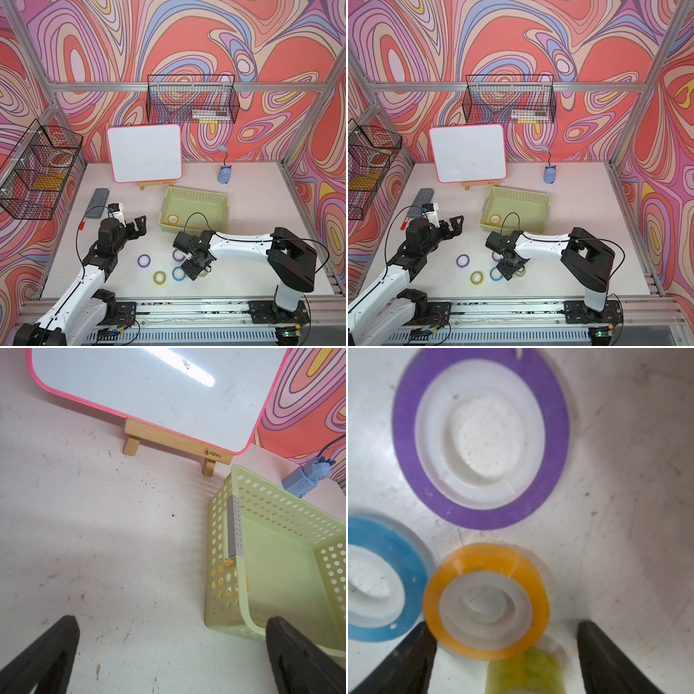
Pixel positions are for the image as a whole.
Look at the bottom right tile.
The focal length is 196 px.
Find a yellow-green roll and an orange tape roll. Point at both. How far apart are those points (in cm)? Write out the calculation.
Yellow-green roll: pixel (524, 673), depth ≈ 9.0 cm
Orange tape roll: pixel (485, 601), depth ≈ 9.5 cm
Difference in the image plane ≈ 3.4 cm
Depth difference = 9.5 − 9.0 = 0.5 cm
Distance = √(difference in the image plane² + depth difference²) = √(3.4² + 0.5²) = 3.4 cm
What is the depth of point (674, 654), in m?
0.105
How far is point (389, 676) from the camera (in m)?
0.063
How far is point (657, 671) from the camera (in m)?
0.110
